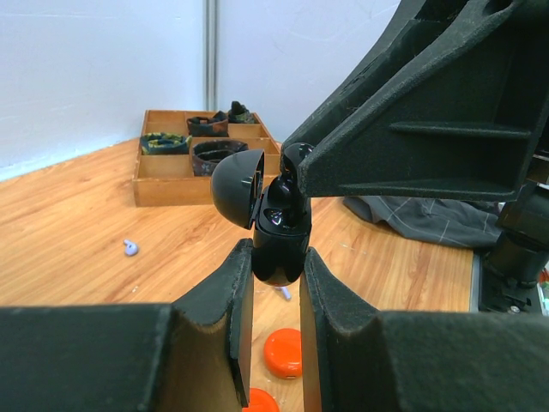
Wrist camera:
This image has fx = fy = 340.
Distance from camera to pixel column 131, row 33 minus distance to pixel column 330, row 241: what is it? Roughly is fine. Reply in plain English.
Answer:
Around 7 inches deeper.
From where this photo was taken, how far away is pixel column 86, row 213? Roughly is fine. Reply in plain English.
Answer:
That's 19 inches.
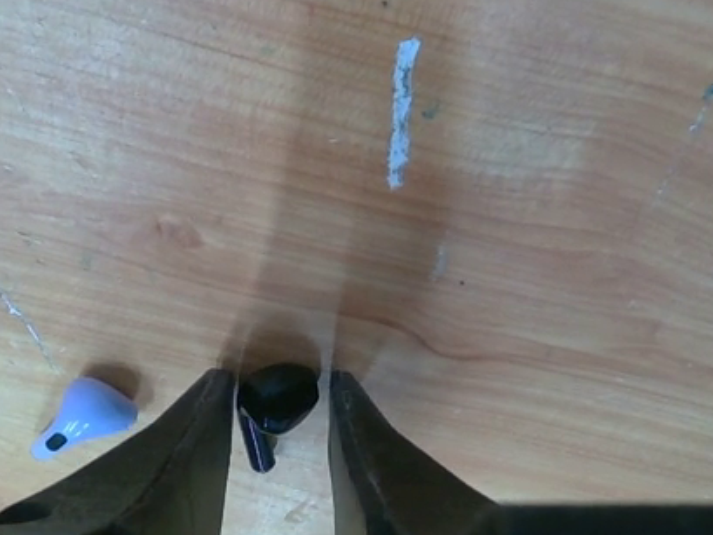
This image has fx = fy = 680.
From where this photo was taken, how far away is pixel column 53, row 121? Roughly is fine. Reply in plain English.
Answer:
That's 5 inches.
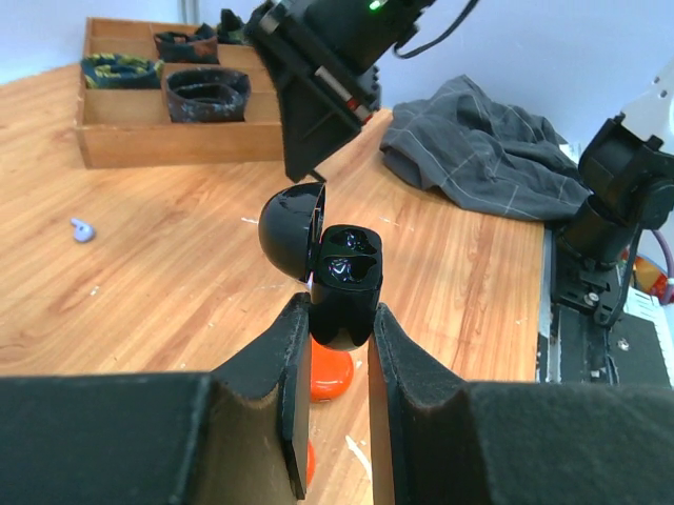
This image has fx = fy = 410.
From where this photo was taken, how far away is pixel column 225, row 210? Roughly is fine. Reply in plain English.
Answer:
That's 17 inches.
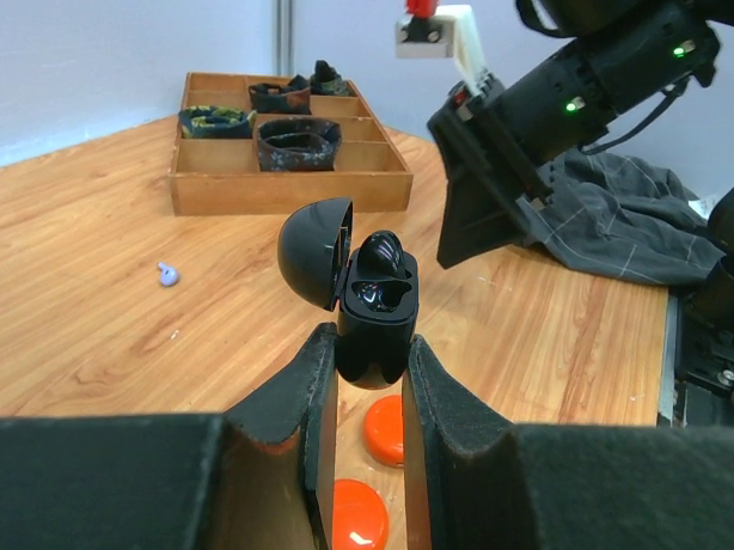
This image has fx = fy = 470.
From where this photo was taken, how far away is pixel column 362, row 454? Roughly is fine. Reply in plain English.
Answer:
That's 12 inches.
